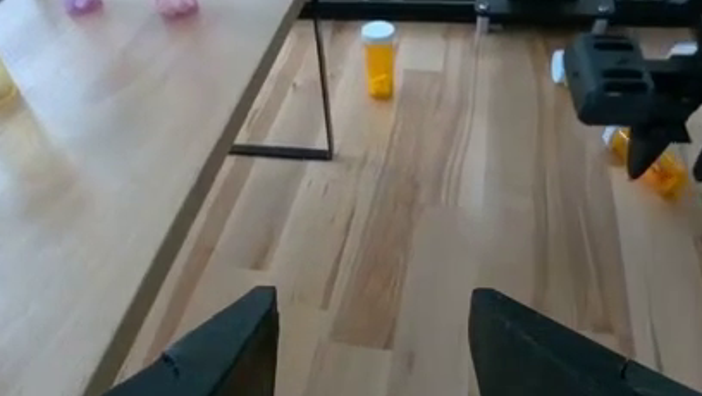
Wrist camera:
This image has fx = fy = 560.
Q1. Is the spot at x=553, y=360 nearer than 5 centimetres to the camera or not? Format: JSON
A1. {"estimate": false}

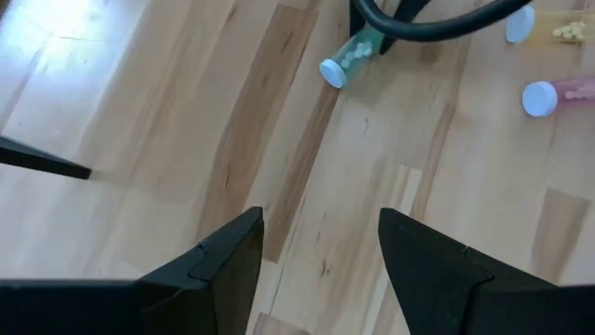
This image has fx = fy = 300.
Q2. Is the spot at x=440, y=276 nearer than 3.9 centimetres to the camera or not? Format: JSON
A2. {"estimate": false}

